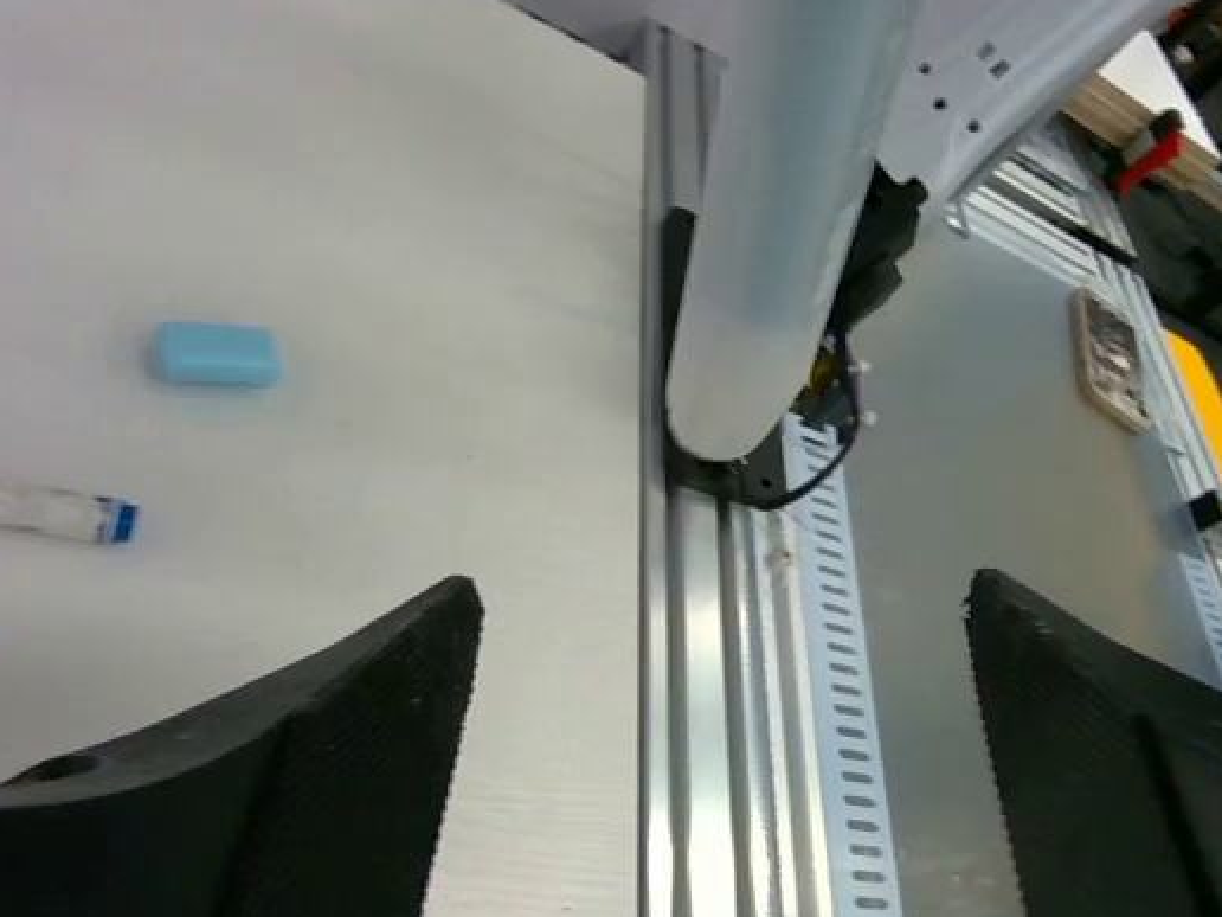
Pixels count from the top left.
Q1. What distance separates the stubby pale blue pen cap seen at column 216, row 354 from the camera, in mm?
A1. 350

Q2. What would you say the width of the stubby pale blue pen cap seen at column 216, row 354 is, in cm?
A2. 2.5

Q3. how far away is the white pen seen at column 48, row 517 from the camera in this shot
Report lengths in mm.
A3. 295

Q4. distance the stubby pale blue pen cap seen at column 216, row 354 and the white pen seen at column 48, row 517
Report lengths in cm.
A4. 8.5

